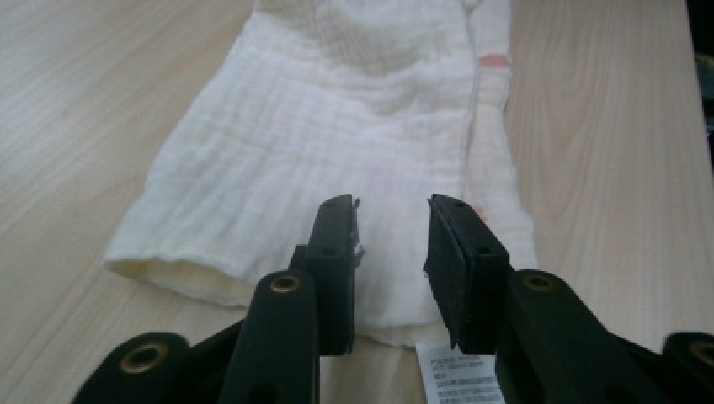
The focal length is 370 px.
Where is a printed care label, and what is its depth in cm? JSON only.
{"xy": [457, 374], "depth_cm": 12.2}
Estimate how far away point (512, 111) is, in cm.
19.0
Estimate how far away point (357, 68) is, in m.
0.19
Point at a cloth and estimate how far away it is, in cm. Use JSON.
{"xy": [347, 105], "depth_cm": 17.8}
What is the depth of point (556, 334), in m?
0.06
